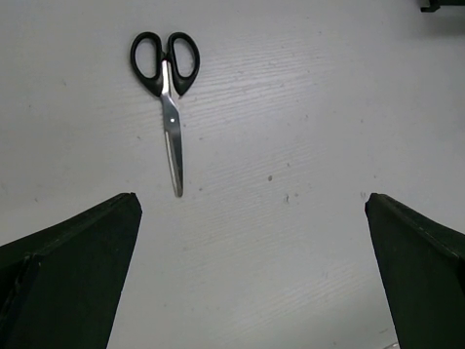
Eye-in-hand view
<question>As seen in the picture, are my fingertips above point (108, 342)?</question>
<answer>yes</answer>
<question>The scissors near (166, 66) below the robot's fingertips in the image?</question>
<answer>no</answer>
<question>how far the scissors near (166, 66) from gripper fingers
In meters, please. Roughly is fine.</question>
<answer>0.25 m</answer>
